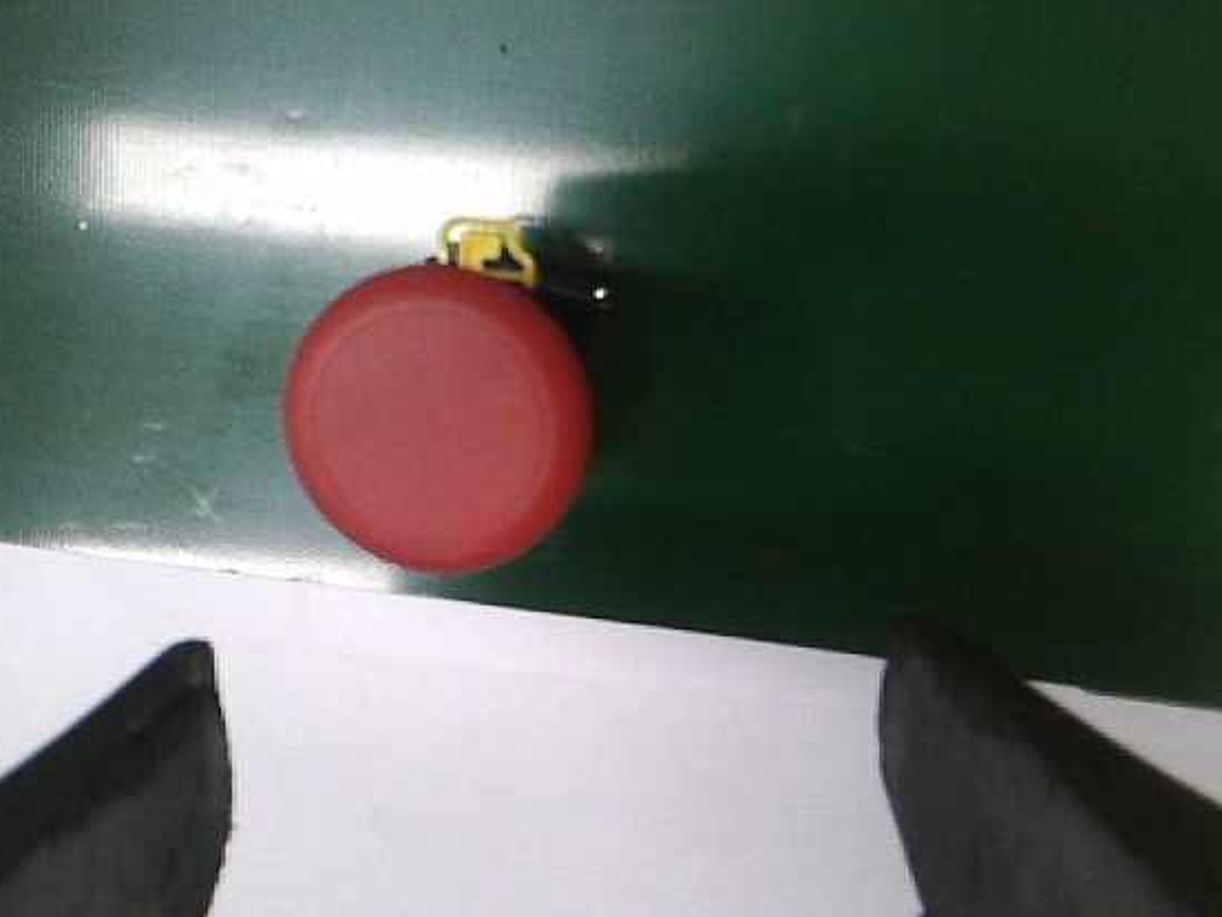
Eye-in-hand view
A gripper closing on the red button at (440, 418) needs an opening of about 38 mm.
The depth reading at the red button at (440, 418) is 132 mm.
